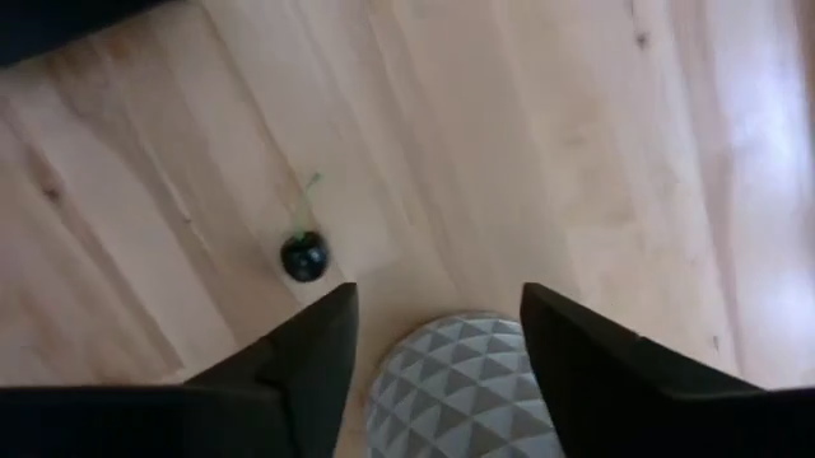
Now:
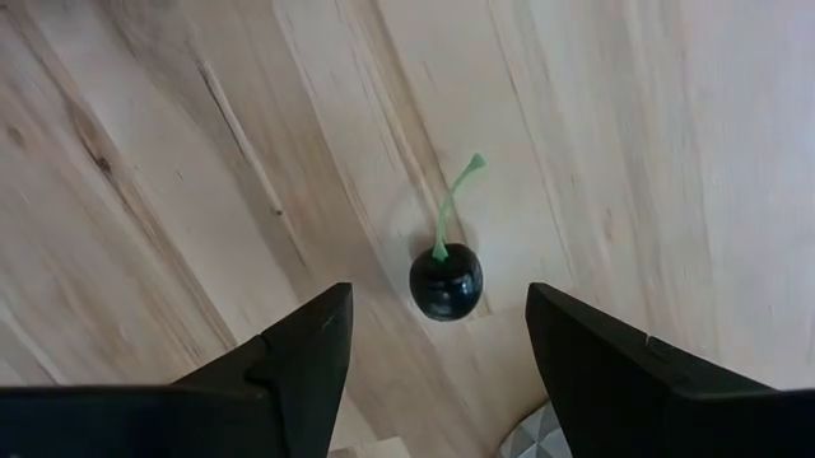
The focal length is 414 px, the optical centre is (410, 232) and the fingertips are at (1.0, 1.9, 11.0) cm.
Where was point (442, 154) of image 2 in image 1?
[297, 172]
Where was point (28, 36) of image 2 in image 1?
[0, 108]
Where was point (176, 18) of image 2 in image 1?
[113, 94]
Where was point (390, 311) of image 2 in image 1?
[269, 281]
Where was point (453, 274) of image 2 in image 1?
[306, 247]
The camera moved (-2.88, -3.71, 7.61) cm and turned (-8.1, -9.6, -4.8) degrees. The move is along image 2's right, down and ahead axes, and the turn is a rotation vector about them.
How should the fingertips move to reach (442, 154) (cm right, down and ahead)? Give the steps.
Same point in image 1: (297, 172)
Lens distortion: small
With the camera's turn undone = (297, 172) rotated by (8.1, 9.6, 4.8) degrees = (374, 107)
Shift in x = 374 − 442 = -68 px
Pixels from centre = 374 − 410 = -36 px
Depth = (focal length × move right − pixels from centre × move ahead) / shift = (414 × (-2.88) − (-36) × 7.61) / (-68) = (-1192.32 − (-273.96)) / (-68) = -918.36 / (-68) = 13.5 cm
Right of the camera = (x − centre x) × depth / focal length = (442 − 410) × 13.5 / 414 = 1.0 cm
Down from the camera = (y − centre y) × depth / focal length = (154 − 232) × 13.5 / 414 = -2.5 cm
Offset = (right, down, depth) − fingertips = (1.0, -2.5, 13.5) − (1.0, 1.9, 11.0) = (0.0, -4.4, 2.5) cm
Between the fingers? no
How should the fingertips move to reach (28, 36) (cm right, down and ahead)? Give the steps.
Same point in image 1: (0, 108)
Lens distortion: small
With the camera's turn undone = (0, 108) rotated by (8.1, 9.6, 4.8) degrees = (114, 34)
Shift in x = 114 − 28 = 86 px
Pixels from centre = 114 − 410 = -296 px
Depth = (focal length × move right − pixels from centre × move ahead) / shift = (414 × (-2.88) − (-296) × 7.61) / 86 = (-1192.32 − (-2252.56)) / 86 = 1060.24 / 86 = 12.3 cm
Right of the camera ≈ -11.5 cm
Down from the camera ≈ -5.9 cm
Offset = (right, down, depth) − fingertips = (-11.5, -5.9, 12.3) − (1.0, 1.9, 11.0) = (-12.5, -7.8, 1.3) cm
Between the fingers? no
